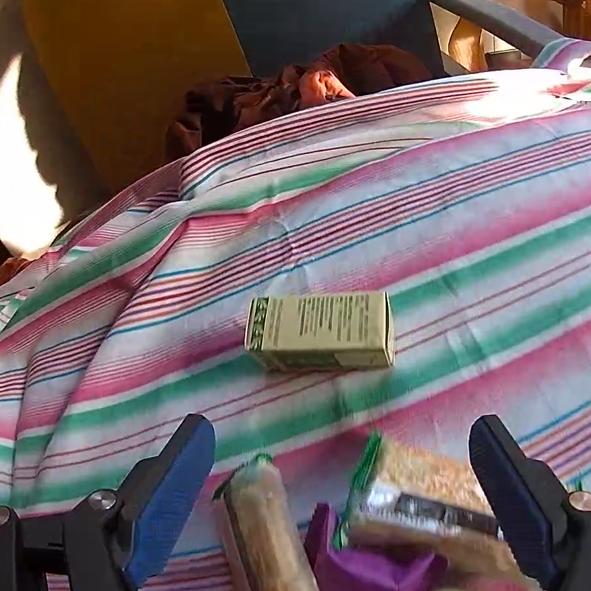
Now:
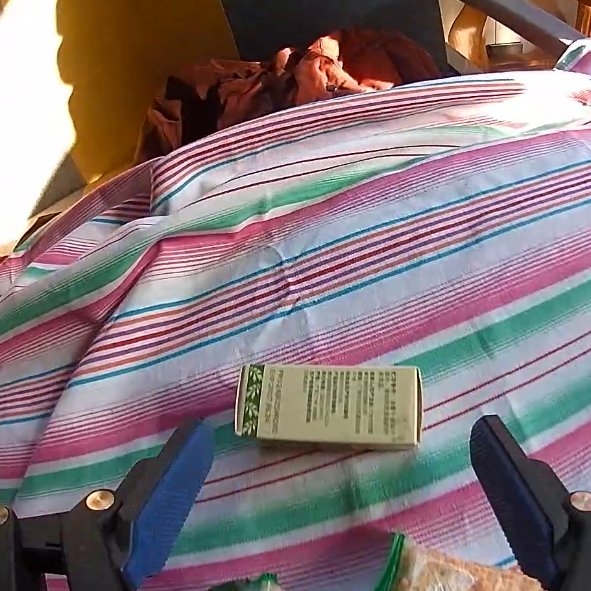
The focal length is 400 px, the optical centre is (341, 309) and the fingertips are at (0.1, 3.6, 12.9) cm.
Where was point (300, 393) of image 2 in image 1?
[295, 314]
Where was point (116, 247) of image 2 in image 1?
[152, 223]
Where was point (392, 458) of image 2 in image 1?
[373, 375]
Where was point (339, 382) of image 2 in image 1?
[325, 305]
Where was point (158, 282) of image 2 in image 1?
[186, 252]
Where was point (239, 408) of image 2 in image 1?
[248, 330]
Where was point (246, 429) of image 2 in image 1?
[253, 345]
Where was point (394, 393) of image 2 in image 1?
[367, 310]
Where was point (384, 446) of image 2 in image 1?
[362, 357]
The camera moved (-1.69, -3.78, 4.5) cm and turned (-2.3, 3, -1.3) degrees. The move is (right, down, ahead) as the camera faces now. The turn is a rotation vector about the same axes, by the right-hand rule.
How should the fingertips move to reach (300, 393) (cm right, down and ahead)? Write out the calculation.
Match in image 1: (295, 314)
Lens distortion: small
With the camera's turn undone = (295, 314) rotated by (2.3, -3, 1.3) degrees = (274, 297)
Parallax in y = 297 − 393 = -96 px
Pixels from centre = 297 − 309 = -12 px
Depth = (focal length × move down − pixels from centre × move ahead) ÷ parallax = (400 × (-3.78) − (-12) × 4.5) ÷ (-96) = (-1512 − (-54)) ÷ (-96) = -1458 ÷ (-96) = 15.2 cm
Right of the camera = (x − centre x) × depth ÷ focal length = (300 − 341) × 15.2 ÷ 400 = -1.6 cm
Down from the camera = (y − centre y) × depth ÷ focal length = (393 − 309) × 15.2 ÷ 400 = 3.2 cm
Offset = (right, down, depth) − fingertips = (-1.6, 3.2, 15.2) − (0.1, 3.6, 12.9) = (-1.7, -0.4, 2.3) cm
Between the fingers? no
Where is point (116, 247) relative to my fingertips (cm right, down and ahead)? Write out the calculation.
Match in image 1: (152, 223)
Lens distortion: too large to triangulate
Depth by eye ≈ 19.8 cm
Right of the camera ≈ -12.7 cm
Down from the camera ≈ -3.5 cm
Offset = (right, down, depth) − fingertips = (-12.7, -3.5, 19.8) − (0.1, 3.6, 12.9) = (-12.8, -7.1, 6.9) cm
Between the fingers? no
